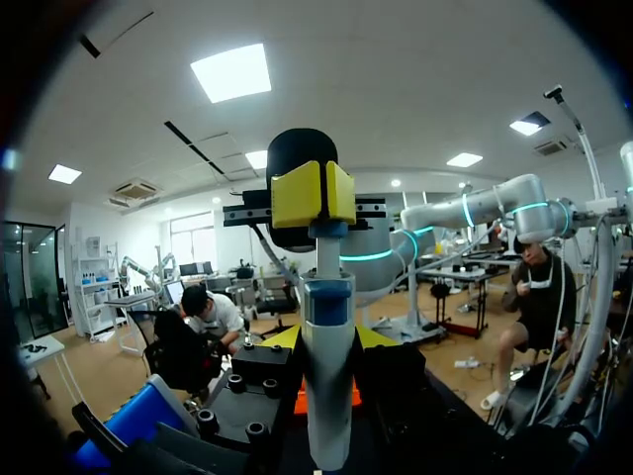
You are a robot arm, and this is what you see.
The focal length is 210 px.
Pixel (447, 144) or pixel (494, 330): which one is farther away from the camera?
pixel (447, 144)
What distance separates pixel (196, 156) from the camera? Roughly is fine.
8 ft
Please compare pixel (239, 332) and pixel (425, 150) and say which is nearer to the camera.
pixel (239, 332)
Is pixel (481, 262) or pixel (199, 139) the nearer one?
pixel (199, 139)
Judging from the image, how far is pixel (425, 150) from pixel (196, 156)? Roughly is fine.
12 ft
